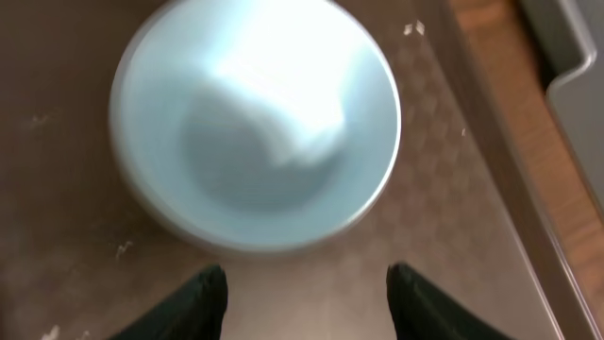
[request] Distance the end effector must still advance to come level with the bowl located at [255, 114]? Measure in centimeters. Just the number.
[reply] 9.7
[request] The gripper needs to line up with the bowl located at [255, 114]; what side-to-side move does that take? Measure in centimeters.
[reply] 2.7 to the left
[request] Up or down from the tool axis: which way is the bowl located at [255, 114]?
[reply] up
